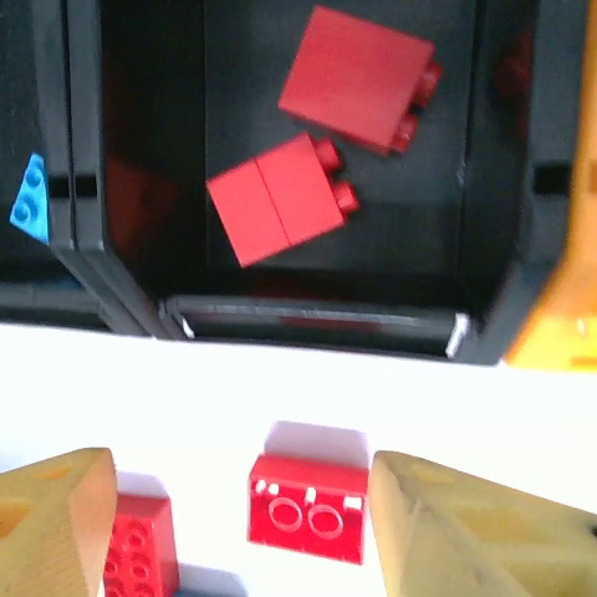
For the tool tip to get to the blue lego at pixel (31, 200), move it 8.9 cm left, 1.7 cm up and 13.2 cm forward.
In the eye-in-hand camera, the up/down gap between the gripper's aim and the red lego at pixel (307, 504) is 8.7 cm down.
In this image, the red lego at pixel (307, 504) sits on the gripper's right.
